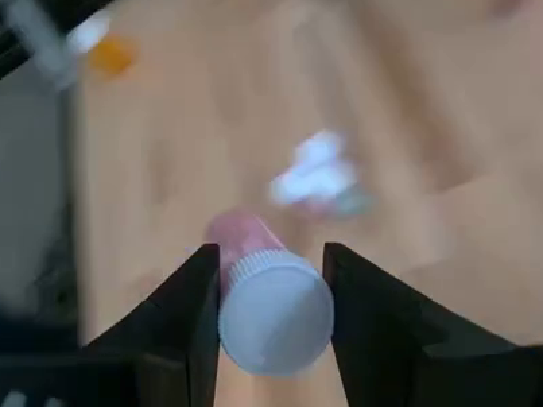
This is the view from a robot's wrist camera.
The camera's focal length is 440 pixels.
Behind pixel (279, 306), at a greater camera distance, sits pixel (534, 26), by 11 in.
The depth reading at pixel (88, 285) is 19 in.
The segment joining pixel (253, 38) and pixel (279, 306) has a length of 17 in.
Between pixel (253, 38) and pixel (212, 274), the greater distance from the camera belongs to pixel (253, 38).
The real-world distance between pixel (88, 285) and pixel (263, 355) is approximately 17 in.
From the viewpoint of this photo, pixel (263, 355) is 4 in away.
